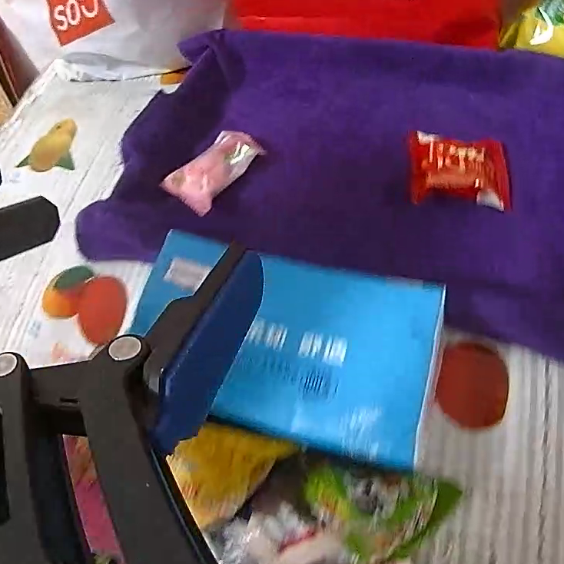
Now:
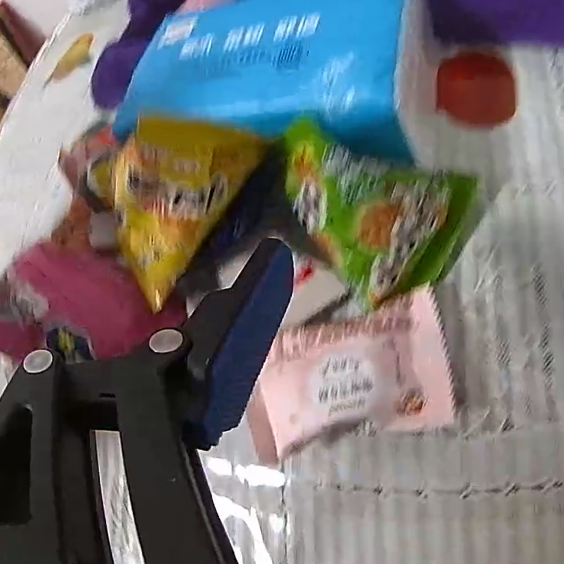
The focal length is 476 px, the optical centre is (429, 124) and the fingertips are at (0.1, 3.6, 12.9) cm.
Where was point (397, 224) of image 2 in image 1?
[397, 538]
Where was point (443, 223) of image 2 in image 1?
[428, 520]
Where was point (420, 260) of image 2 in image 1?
[407, 543]
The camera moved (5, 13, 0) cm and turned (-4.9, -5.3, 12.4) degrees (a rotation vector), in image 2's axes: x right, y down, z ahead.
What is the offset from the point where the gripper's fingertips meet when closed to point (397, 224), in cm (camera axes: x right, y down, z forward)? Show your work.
In image 1: (397, 538)
Lens distortion: too large to triangulate
Estimated depth ≈ 16.0 cm
Right of the camera = (x − centre x) × depth / focal length = (397 − 429) × 16.0 / 476 = -1.1 cm
Down from the camera = (y − centre y) × depth / focal length = (224 − 124) × 16.0 / 476 = 3.4 cm
From the fingertips = (right, down, depth) − fingertips = (-1.1, 3.4, 16.0) − (0.1, 3.6, 12.9) = (-1.2, -0.2, 3.1) cm
Would closing now pinch that exact spot? no
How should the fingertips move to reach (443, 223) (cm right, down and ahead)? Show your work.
In image 1: (428, 520)
Lens distortion: too large to triangulate
Estimated depth ≈ 18.2 cm
Right of the camera = (x − centre x) × depth / focal length = (443 − 429) × 18.2 / 476 = 0.5 cm
Down from the camera = (y − centre y) × depth / focal length = (223 − 124) × 18.2 / 476 = 3.8 cm
From the fingertips = (right, down, depth) − fingertips = (0.5, 3.8, 18.2) − (0.1, 3.6, 12.9) = (0.4, 0.2, 5.3) cm
Would closing now pinch that exact spot? no
